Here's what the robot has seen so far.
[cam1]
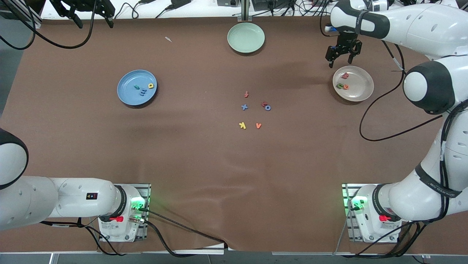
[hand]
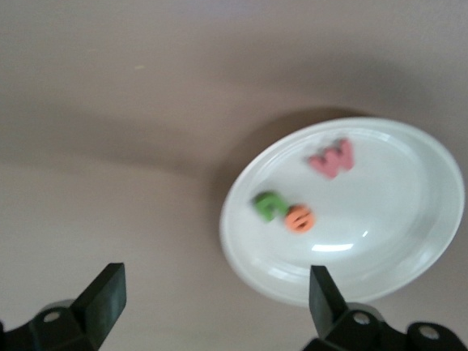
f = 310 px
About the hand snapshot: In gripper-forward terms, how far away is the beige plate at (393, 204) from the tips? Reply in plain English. In the gripper's forward direction, the gap from the tips to the beige plate at (393, 204) measures 4.3 inches.
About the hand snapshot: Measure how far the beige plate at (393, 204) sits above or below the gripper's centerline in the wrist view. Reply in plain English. To line the gripper up with the beige plate at (393, 204) in its own frame, it must move 0.2 inches up.
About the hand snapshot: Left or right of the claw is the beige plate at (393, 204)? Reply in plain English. The beige plate at (393, 204) is positioned to the gripper's right.
